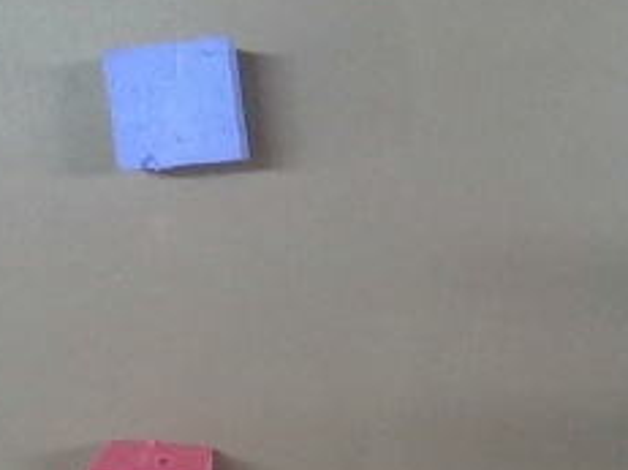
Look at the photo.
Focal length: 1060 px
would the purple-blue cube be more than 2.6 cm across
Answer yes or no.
Yes.
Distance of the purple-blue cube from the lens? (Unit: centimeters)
50.9
